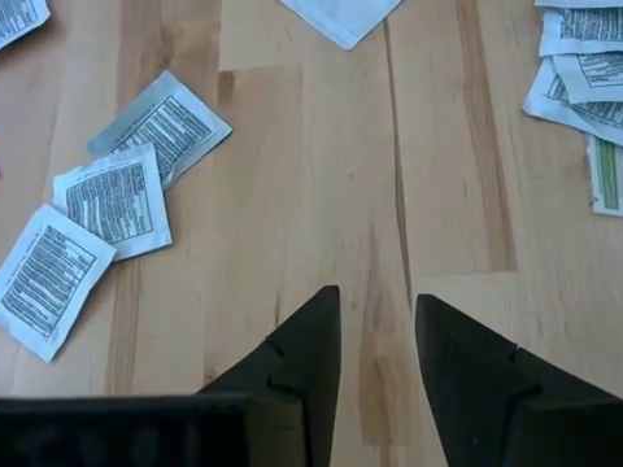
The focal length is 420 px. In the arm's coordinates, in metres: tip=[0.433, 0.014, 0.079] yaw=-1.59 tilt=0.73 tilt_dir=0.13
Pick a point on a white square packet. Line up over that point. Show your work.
White square packet: pixel (583, 30)
Going straight down, the gripper lands at: (386, 341)
Error right in the picture ≈ 0.093 m
Error up in the picture ≈ 0.133 m
Picture right, in the arm's axes = (cos(yaw), sin(yaw)) = (cos(-1.59), sin(-1.59)) = (-0.019, -1.000)
Picture up, in the arm's axes = (-sin(yaw), cos(yaw)) = (1.000, -0.019)
Move = error right × picture right + error up × picture up = 0.093 × (-0.019, -1.000) + 0.133 × (1.000, -0.019) = (0.131, -0.096) m
New position = tip + move = (0.433, 0.014) + (0.131, -0.096) = (0.564, -0.082) m
Distance to move = √(0.131² + (-0.096)²) = 0.162 m
Lined up before moving (within 0.02 m)? 0.162 ≥ 0.02, so no
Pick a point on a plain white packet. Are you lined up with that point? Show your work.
Plain white packet: pixel (57, 261)
Going straight down, the gripper lands at: (386, 341)
Error right in the picture ≈ -0.148 m
Error up in the picture ≈ 0.036 m
Picture right, in the arm's axes = (cos(yaw), sin(yaw)) = (cos(-1.59), sin(-1.59)) = (-0.019, -1.000)
Picture up, in the arm's axes = (-sin(yaw), cos(yaw)) = (1.000, -0.019)
Move = error right × picture right + error up × picture up = -0.148 × (-0.019, -1.000) + 0.036 × (1.000, -0.019) = (0.039, 0.147) m
New position = tip + move = (0.433, 0.014) + (0.039, 0.147) = (0.472, 0.161) m
Distance to move = √(0.039² + 0.147²) = 0.152 m
Lined up (within 0.02 m)? 0.152 ≥ 0.02, so no
